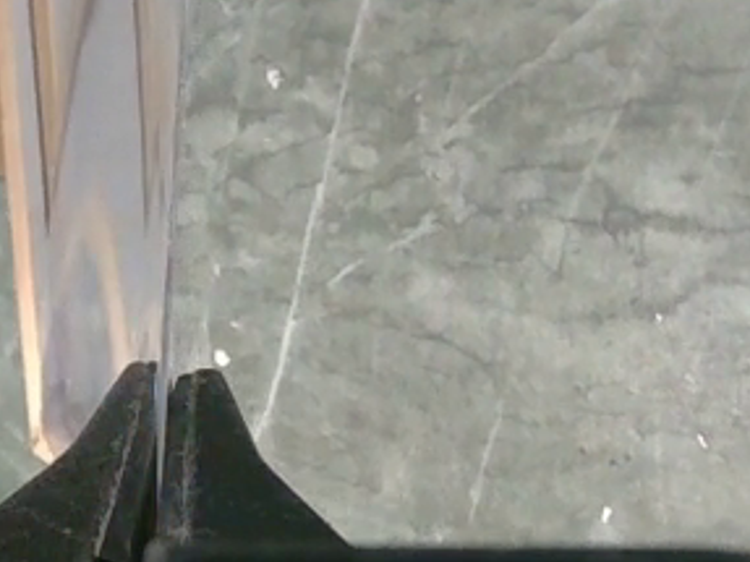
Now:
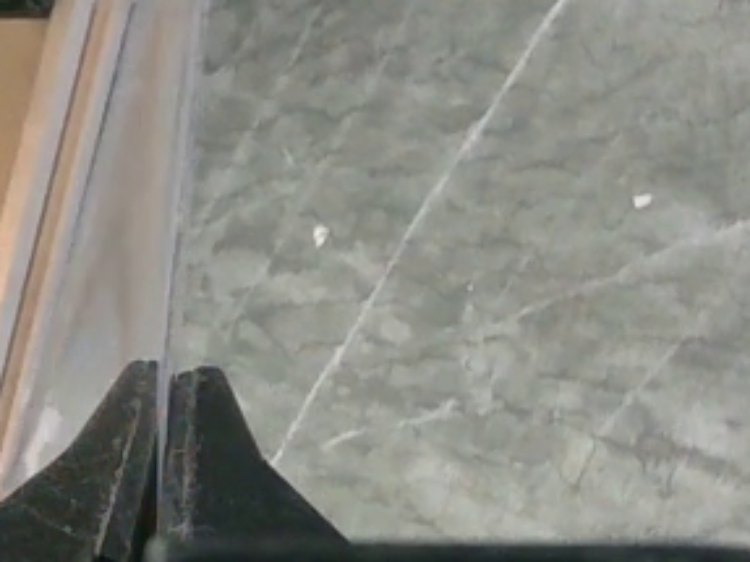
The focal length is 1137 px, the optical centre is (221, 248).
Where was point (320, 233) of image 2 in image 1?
[273, 76]
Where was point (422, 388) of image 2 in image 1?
[400, 208]
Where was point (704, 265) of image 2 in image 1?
[627, 20]
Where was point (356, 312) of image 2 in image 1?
[325, 147]
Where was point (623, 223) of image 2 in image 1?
out of view
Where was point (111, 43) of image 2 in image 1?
out of view
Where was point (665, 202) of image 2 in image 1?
out of view
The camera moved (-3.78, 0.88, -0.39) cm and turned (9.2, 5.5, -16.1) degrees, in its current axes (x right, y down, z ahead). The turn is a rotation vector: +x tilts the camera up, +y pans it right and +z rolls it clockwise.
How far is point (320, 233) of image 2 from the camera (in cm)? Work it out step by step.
Match in image 1: (273, 76)
Lens distortion: small
Corrected for the turn = (273, 76) rotated by (-9.2, -5.5, 16.1) degrees = (185, 263)
Disparity in x = 185 - 320 = -135 px
Pixels from centre = 185 - 221 = -36 px
Depth = (focal length * move right - pixels from centre * move ahead) / disparity = (1137 * (-3.78) - (-36) * (-0.39)) / (-135) = (-4297.86 - 14.04) / (-135) = -4311.9 / (-135) = 31.9 cm
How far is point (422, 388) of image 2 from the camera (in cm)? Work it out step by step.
Match in image 1: (400, 208)
Lens distortion: small
Corrected for the turn = (400, 208) rotated by (-9.2, -5.5, 16.1) degrees = (270, 425)
Disparity in x = 270 - 422 = -152 px
Pixels from centre = 270 - 221 = 49 px
Depth = (focal length * move right - pixels from centre * move ahead) / disparity = (1137 * (-3.78) - 49 * (-0.39)) / (-152) = (-4297.86 - (-19.11)) / (-152) = -4278.75 / (-152) = 28.1 cm
